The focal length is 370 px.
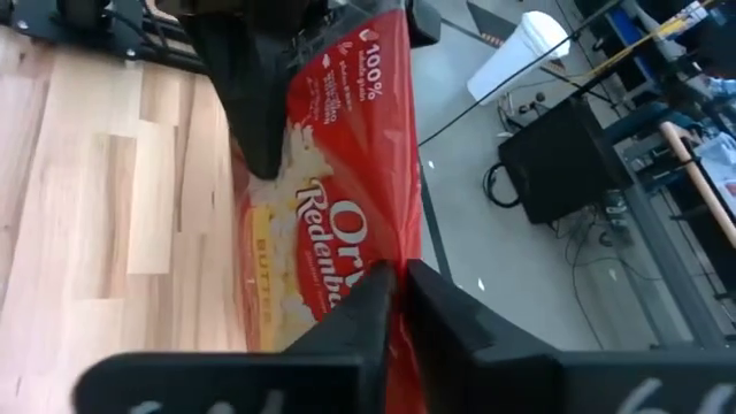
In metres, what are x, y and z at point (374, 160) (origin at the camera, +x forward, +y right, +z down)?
(0.120, 0.003, -0.016)

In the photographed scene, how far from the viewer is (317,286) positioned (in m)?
0.143

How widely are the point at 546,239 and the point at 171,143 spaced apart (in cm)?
254.3

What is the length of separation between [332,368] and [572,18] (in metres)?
5.524

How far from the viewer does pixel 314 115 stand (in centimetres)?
13.9

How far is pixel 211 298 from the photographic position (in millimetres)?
435

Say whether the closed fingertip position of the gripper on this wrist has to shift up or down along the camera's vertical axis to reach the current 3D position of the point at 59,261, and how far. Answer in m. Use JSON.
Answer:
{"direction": "down", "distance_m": 0.035}

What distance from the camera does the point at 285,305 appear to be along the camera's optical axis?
0.518 ft

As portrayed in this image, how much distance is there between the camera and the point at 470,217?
7.191ft

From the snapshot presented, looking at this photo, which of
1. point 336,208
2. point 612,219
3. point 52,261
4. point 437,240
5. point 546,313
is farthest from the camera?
point 612,219

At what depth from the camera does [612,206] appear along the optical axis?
8.439 feet

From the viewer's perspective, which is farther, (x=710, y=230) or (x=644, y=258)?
(x=644, y=258)

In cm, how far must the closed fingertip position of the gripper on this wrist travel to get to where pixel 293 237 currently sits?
5.8

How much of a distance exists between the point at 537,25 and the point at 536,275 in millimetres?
1637

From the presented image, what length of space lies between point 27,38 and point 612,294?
3.248m

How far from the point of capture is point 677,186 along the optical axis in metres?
2.208

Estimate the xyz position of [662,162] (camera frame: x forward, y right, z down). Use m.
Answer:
(2.176, 1.760, -0.272)

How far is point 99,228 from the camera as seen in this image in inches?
15.95

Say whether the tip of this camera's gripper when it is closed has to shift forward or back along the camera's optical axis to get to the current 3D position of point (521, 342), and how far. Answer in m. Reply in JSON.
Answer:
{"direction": "back", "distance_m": 0.048}

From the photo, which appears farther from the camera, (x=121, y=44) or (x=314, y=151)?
(x=121, y=44)

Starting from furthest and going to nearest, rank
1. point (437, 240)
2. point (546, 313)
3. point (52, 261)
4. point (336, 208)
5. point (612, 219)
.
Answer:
point (612, 219) > point (546, 313) > point (437, 240) > point (52, 261) > point (336, 208)

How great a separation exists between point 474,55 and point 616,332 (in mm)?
2429

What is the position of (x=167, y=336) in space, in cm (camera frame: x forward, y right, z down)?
(39.6, -21.1, 13.7)

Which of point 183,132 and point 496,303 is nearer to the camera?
point 183,132

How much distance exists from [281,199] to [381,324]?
100mm

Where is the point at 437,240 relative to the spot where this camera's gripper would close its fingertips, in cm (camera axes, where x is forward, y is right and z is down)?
(184.9, 37.1, 15.0)

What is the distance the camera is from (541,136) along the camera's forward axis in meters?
2.363
